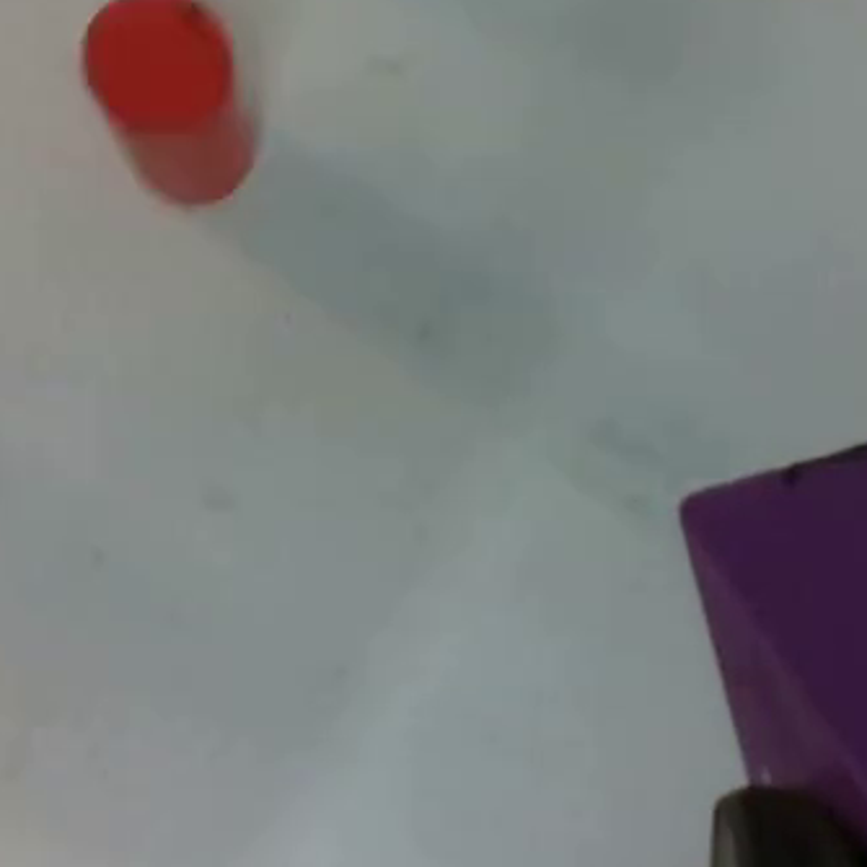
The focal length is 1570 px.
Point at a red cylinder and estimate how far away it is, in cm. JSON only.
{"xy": [161, 73], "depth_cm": 31.0}
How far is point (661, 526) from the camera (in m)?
0.37
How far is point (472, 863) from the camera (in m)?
0.36
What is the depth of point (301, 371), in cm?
36.8
